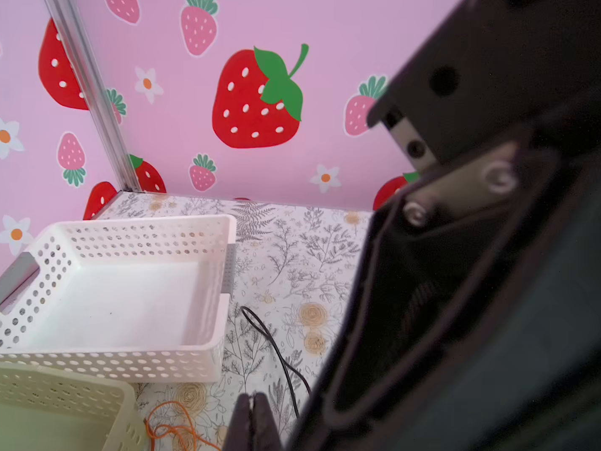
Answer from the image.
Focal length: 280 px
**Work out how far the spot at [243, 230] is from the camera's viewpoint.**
Around 517 mm.

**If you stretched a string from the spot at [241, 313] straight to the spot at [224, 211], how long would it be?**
Around 245 mm.

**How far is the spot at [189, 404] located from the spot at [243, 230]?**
Around 290 mm.

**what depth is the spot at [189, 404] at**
Around 286 mm.

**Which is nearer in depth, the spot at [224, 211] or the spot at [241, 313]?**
The spot at [241, 313].

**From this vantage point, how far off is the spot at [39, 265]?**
Around 346 mm.

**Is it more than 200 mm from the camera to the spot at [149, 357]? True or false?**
True.

